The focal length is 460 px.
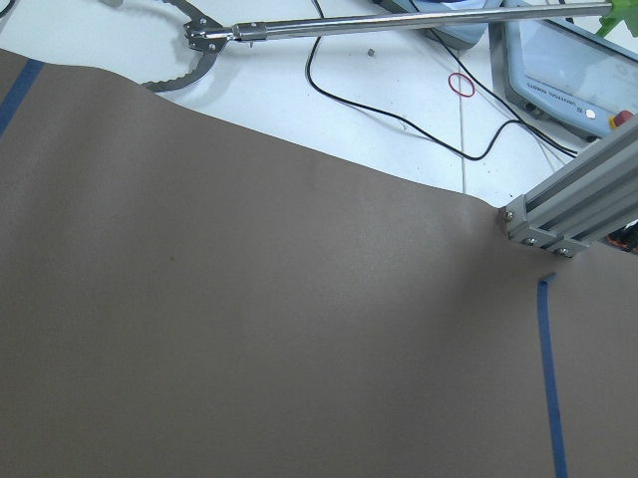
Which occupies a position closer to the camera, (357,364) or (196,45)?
(357,364)

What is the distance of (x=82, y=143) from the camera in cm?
29.4

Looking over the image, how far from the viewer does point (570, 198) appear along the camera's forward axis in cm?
33.1

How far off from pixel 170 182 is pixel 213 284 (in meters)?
0.075

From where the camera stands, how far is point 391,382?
294 millimetres

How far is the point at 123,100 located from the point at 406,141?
330 millimetres

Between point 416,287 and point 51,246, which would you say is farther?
point 416,287

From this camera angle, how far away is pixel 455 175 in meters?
0.551

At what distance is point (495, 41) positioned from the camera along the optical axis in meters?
0.705

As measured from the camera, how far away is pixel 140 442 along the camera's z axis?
0.769ft

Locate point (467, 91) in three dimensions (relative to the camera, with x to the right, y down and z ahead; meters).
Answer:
(0.200, -0.204, 0.628)

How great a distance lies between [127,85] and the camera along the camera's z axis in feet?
1.064

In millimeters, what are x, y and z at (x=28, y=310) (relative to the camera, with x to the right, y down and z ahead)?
(-153, 36, 243)

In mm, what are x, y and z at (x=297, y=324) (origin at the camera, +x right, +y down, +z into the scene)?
(-14, 52, 290)

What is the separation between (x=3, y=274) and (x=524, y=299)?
350 mm

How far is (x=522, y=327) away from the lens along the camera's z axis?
0.349 metres

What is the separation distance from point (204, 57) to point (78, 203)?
26.9 cm

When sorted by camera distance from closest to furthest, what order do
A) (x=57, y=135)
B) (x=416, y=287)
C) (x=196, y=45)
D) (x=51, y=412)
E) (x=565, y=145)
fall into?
(x=51, y=412) < (x=57, y=135) < (x=416, y=287) < (x=196, y=45) < (x=565, y=145)

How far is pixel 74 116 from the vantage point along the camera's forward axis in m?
0.301

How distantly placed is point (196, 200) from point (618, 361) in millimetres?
347

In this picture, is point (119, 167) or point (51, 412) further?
point (119, 167)

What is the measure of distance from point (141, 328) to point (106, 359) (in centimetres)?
2.4

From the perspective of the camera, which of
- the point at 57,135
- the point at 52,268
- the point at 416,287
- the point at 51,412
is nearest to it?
the point at 51,412
